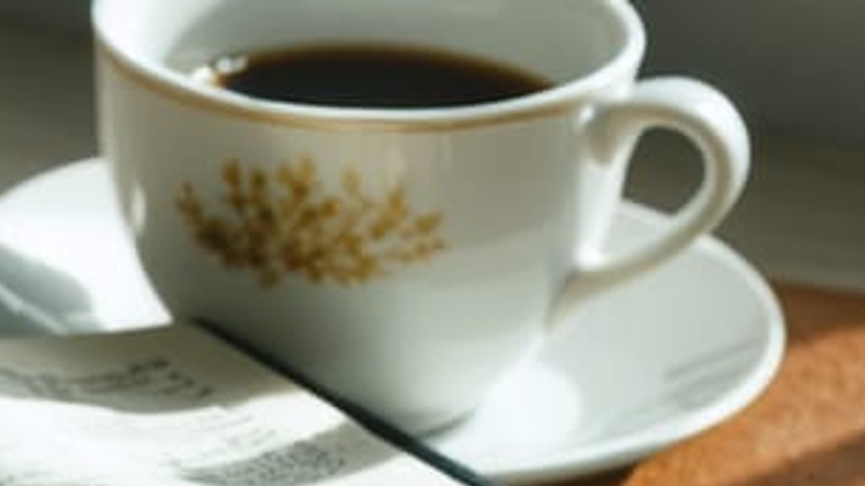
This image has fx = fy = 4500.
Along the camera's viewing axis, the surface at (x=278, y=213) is 78.6 cm out.
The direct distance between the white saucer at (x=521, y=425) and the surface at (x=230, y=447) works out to 8.5 cm.
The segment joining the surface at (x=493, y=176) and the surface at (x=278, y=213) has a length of 3.8 cm.
